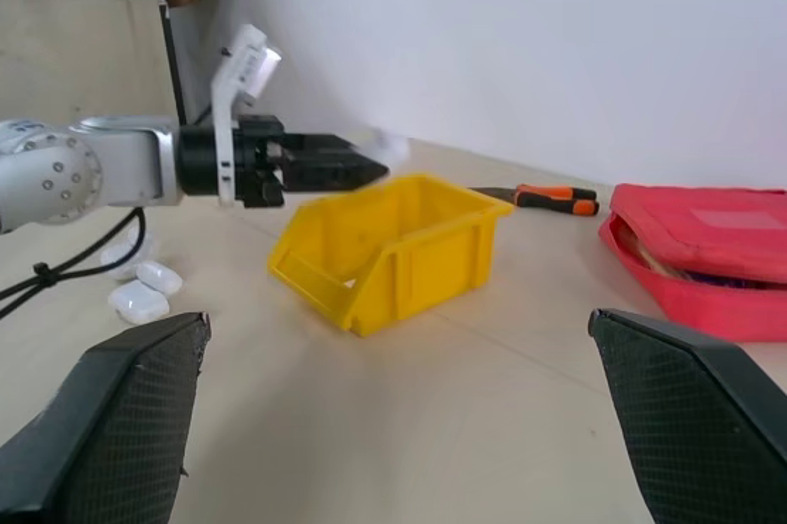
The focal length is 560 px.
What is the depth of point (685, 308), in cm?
46.7
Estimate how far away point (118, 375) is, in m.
0.069
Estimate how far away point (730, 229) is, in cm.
49.6
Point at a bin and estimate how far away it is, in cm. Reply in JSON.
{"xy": [397, 249], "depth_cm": 41.7}
